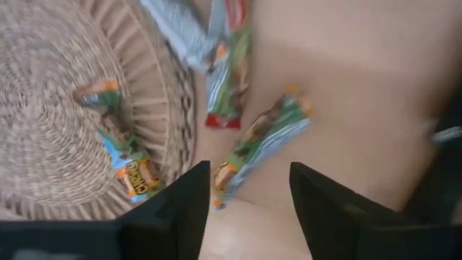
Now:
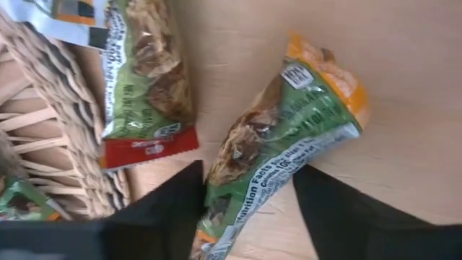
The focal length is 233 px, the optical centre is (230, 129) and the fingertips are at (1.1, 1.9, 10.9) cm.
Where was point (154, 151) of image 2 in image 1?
[221, 123]
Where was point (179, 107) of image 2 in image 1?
[238, 105]
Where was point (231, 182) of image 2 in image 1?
[252, 142]
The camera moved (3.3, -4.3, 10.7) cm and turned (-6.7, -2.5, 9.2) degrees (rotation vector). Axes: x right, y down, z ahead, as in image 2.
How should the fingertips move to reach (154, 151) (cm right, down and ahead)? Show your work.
Match in image 1: (221, 123)
Lens distortion: small
With the camera's turn undone = (221, 123) rotated by (6.7, 2.5, -9.2) degrees = (228, 96)
Shift in x = 228 - 154 = 74 px
Pixels from centre = 228 - 230 = -2 px
Depth = (focal length * move right - pixels from centre * move ahead) / shift = (233 * 3.3 - (-2) * 10.7) / 74 = (768.9 - (-21.4)) / 74 = 790.3 / 74 = 10.7 cm
Right of the camera = (x - centre x) * depth / focal length = (154 - 230) * 10.7 / 233 = -3.5 cm
Down from the camera = (y - centre y) * depth / focal length = (151 - 129) * 10.7 / 233 = 1.0 cm
From the fingertips = (right, down, depth) - fingertips = (-3.5, 1.0, 10.7) - (1.1, 1.9, 10.9) = (-4.6, -0.9, -0.2) cm
Between the fingers? maybe
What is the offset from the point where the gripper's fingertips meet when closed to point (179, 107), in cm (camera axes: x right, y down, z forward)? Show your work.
Match in image 1: (238, 105)
Lens distortion: small
With the camera's turn undone = (238, 105) rotated by (6.7, 2.5, -9.2) degrees = (242, 75)
Shift in x = 242 - 179 = 63 px
Pixels from centre = 242 - 230 = 12 px
Depth = (focal length * move right - pixels from centre * move ahead) / shift = (233 * 3.3 - 12 * 10.7) / 63 = (768.9 - 128.4) / 63 = 640.5 / 63 = 10.2 cm
Right of the camera = (x - centre x) * depth / focal length = (179 - 230) * 10.2 / 233 = -2.2 cm
Down from the camera = (y - centre y) * depth / focal length = (107 - 129) * 10.2 / 233 = -1.0 cm
From the fingertips = (right, down, depth) - fingertips = (-2.2, -1.0, 10.2) - (1.1, 1.9, 10.9) = (-3.3, -2.9, -0.7) cm
Between the fingers? no
